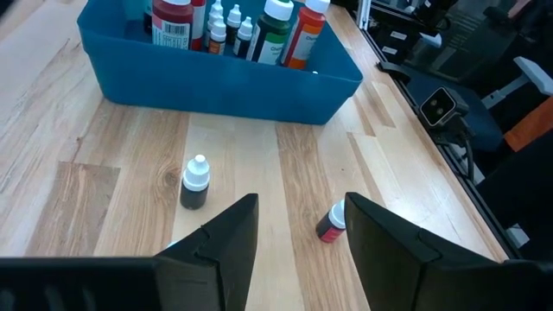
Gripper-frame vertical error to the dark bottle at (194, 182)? 2.5 cm down
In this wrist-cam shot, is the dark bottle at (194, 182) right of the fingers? No
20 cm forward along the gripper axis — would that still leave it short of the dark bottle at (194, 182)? No
